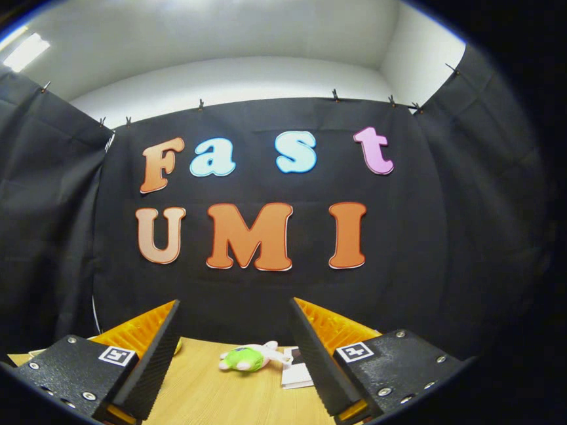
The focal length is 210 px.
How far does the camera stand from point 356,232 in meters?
0.88

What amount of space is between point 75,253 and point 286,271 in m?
1.08

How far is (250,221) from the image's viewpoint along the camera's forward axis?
906mm

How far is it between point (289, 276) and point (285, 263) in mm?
65

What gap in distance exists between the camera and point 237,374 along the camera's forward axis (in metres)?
0.47

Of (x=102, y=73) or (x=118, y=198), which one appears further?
(x=102, y=73)

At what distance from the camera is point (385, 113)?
3.341 feet

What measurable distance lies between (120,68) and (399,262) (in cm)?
376.3

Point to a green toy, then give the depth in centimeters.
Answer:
[248,358], 46.9 centimeters

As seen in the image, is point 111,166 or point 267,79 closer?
point 111,166

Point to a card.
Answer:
(296, 376)

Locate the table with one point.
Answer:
[216,401]

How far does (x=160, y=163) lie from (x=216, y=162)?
35.2 centimetres

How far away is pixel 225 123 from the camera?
41.52 inches

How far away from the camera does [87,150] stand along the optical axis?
0.89m

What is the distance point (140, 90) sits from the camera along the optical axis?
1835 mm

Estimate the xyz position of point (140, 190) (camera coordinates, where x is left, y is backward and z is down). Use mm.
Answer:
(772, -983, -145)

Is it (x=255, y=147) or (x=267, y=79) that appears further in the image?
(x=267, y=79)

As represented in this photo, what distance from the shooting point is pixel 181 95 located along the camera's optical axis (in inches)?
69.96

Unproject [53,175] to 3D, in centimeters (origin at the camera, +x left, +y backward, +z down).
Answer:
(116.9, -60.9, -23.8)
